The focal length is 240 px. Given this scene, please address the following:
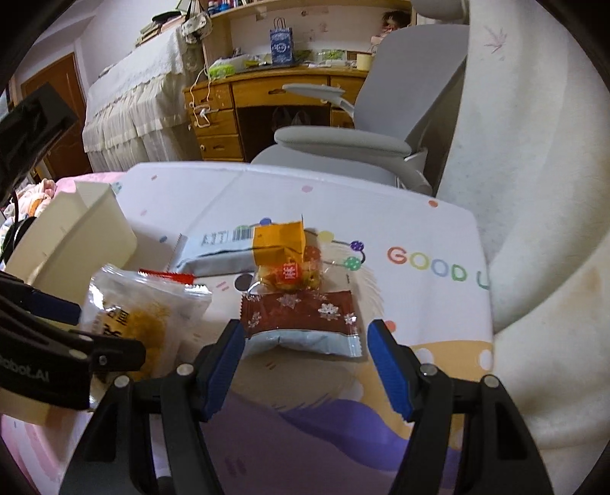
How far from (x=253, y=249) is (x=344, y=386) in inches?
4.97

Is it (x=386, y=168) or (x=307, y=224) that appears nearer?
(x=307, y=224)

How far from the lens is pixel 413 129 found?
1.278 ft

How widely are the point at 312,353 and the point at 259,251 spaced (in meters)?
0.090

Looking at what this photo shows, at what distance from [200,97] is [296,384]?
1.362m

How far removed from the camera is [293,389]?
0.138 m

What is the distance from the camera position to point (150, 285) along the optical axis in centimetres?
13.1

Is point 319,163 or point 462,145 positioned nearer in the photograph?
point 462,145

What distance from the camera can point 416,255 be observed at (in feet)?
0.662

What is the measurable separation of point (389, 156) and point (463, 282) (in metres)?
0.264

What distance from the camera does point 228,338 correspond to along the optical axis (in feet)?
0.328

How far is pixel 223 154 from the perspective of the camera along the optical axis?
1.215m

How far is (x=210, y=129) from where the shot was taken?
3.557ft

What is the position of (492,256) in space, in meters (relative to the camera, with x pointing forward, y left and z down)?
(0.193, -0.200, -0.007)

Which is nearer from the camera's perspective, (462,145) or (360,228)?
(360,228)

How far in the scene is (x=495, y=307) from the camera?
16.1cm

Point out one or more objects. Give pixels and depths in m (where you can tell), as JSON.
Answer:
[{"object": "brown snowflake pack", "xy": [301, 316], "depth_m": 0.155}, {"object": "grey office chair", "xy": [343, 141], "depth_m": 0.327}, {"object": "silver-and-orange pack", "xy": [244, 248], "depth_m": 0.189}, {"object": "wooden desk", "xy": [267, 88], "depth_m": 0.845}, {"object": "small clear-wrapped sweet", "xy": [290, 272]}]

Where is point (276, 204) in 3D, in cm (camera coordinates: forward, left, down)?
(25.5, 3.4, -6.5)
